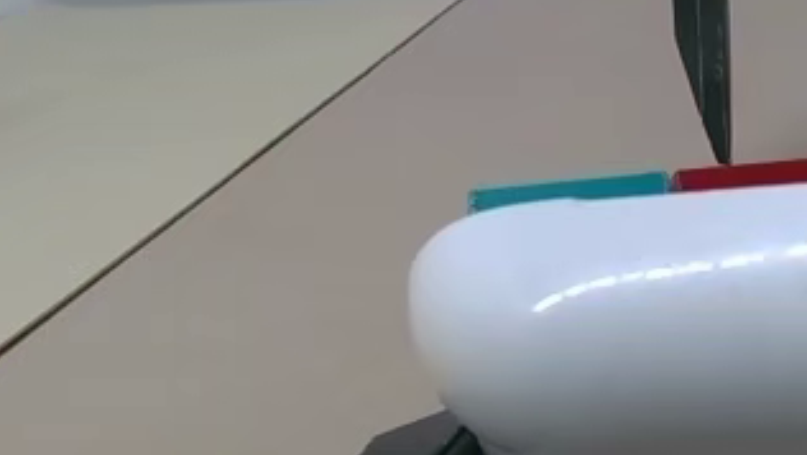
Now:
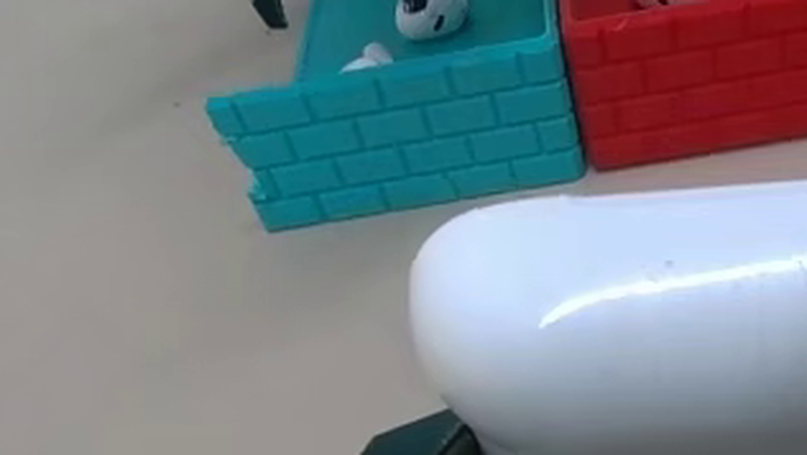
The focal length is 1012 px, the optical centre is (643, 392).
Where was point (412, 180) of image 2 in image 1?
out of view
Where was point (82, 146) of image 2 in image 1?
out of view
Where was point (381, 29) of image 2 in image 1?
hidden
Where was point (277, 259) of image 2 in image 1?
out of view
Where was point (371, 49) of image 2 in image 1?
hidden
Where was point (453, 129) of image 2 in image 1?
out of view
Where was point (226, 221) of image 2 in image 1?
out of view
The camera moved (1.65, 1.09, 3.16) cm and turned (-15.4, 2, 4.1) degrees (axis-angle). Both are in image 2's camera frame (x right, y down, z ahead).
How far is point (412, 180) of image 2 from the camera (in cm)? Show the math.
In image 1: out of view, so can't triangulate
Estimated depth ≈ 20.7 cm
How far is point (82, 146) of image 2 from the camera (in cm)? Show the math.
In image 1: out of view, so can't triangulate
Estimated depth ≈ 23.9 cm
